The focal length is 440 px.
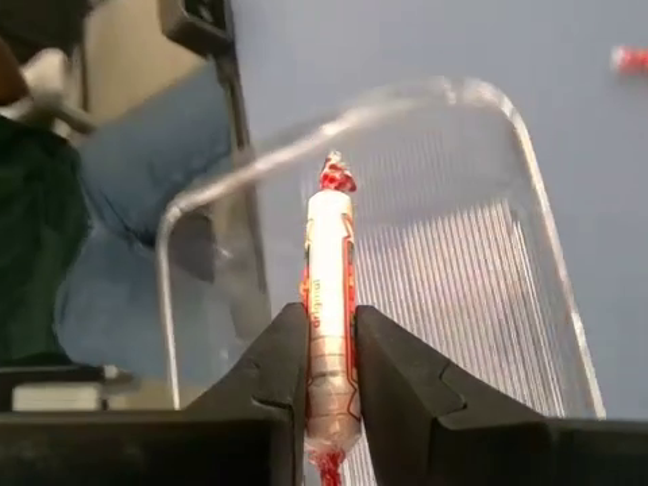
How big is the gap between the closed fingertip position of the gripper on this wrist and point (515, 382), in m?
0.133

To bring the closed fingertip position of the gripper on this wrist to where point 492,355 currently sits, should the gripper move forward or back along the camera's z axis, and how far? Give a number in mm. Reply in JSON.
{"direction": "forward", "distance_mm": 100}

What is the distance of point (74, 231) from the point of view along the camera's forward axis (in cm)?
74.9

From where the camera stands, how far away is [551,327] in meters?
0.198

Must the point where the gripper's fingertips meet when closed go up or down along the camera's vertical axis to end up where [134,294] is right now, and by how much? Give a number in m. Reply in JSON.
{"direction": "down", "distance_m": 0.064}

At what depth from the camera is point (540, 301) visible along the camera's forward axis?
201 millimetres

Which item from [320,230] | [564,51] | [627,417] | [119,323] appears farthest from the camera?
[119,323]

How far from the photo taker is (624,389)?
0.599ft

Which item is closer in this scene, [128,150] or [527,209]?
[527,209]

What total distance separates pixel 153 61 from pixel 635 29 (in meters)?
1.696

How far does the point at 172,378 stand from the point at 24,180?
0.688 meters

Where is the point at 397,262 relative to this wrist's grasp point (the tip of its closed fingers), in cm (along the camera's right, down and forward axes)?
(3.6, -0.8, 12.9)

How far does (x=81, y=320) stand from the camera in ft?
2.313

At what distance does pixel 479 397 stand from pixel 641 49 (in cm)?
19.3

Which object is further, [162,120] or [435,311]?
[162,120]

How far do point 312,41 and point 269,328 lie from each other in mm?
247

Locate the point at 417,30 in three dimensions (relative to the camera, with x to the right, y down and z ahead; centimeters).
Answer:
(5.1, -11.7, 24.4)

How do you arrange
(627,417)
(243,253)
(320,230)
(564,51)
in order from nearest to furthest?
(320,230), (627,417), (564,51), (243,253)

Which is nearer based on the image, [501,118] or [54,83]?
[501,118]

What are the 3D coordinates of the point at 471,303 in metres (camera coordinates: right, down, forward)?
(0.071, 0.029, 0.216)

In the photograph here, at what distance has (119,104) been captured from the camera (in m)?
1.672

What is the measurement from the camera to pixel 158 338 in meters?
0.629

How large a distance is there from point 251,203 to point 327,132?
0.073 meters

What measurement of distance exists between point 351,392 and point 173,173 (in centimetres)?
67.2

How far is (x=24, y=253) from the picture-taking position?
0.701 m

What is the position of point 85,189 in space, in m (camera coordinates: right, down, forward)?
(-0.435, -0.097, 0.768)

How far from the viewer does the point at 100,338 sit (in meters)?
0.683
